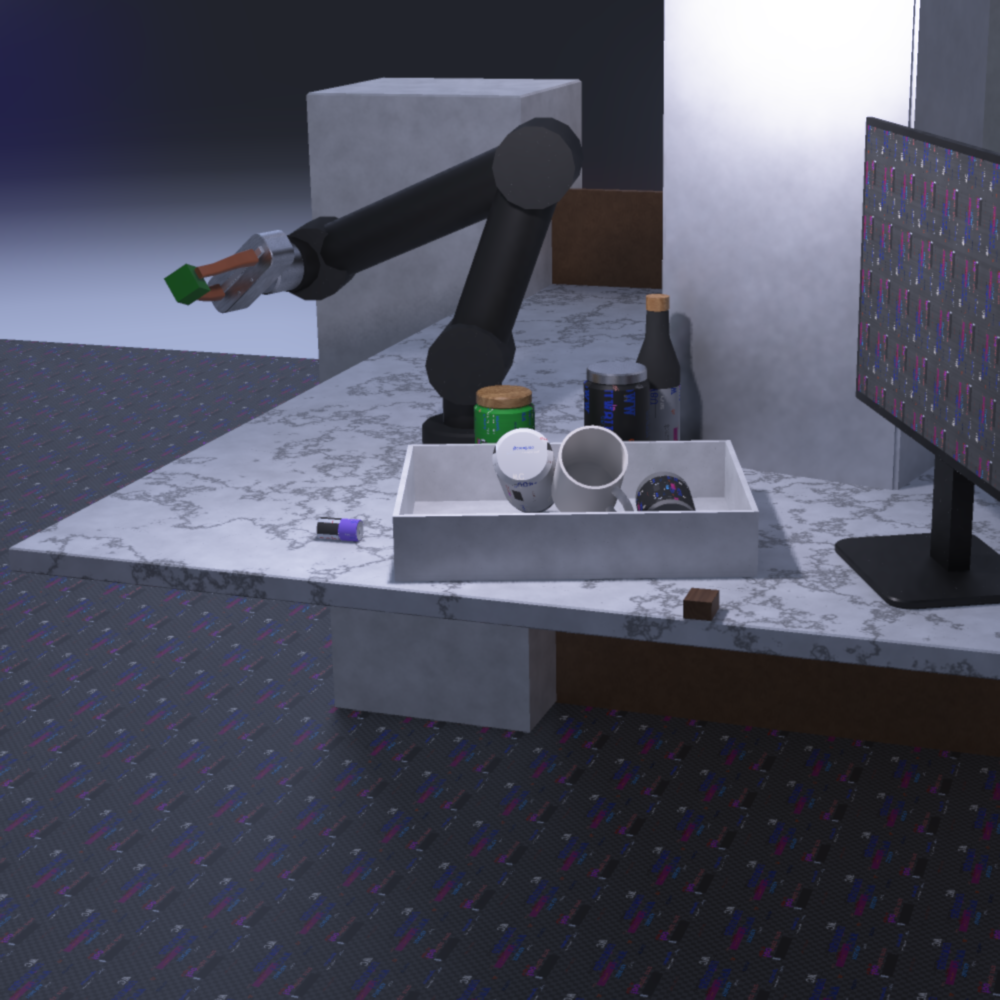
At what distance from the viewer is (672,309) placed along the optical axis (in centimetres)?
251.6

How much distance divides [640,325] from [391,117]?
2.185ft

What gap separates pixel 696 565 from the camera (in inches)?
82.72

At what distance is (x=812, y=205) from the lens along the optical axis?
7.782ft

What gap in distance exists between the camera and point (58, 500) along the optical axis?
559.8 centimetres

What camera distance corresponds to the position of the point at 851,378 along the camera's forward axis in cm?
240.3

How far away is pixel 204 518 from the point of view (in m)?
2.348

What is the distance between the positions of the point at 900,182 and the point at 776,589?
47.7 centimetres

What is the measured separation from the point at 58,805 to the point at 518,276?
1659mm

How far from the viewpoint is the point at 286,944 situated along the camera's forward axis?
3.134m

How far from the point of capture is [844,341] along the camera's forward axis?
2.395 metres

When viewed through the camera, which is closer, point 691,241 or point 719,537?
point 719,537

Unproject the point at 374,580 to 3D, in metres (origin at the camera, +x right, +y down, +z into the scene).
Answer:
(-0.139, 0.089, 2.115)

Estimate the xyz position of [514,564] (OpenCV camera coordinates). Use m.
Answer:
(0.016, 0.071, 2.103)

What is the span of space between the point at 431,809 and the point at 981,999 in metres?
1.110

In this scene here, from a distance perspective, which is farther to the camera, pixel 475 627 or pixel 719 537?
pixel 475 627

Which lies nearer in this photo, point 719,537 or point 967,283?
point 967,283
